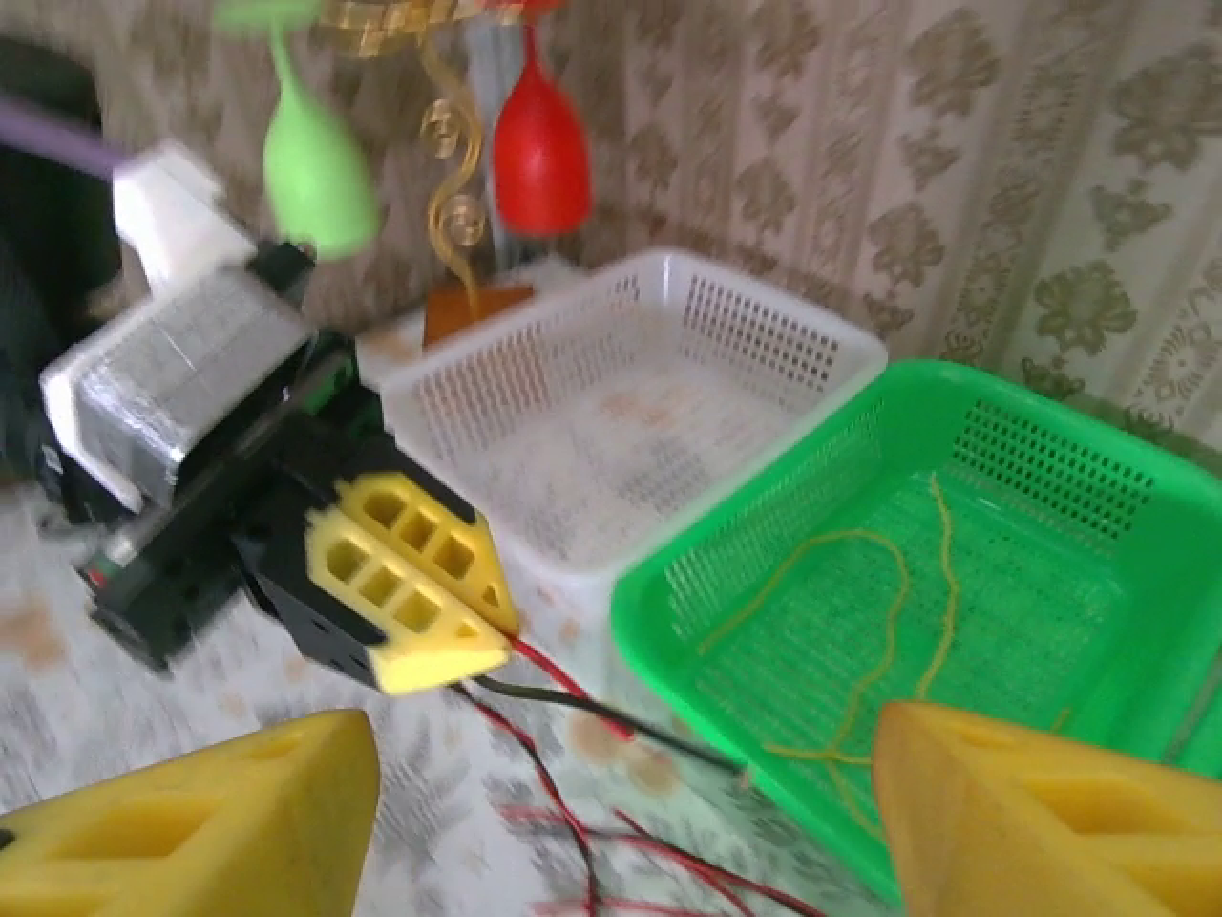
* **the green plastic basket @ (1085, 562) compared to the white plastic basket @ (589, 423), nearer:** The green plastic basket.
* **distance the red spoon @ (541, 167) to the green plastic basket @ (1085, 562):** 0.50 metres.
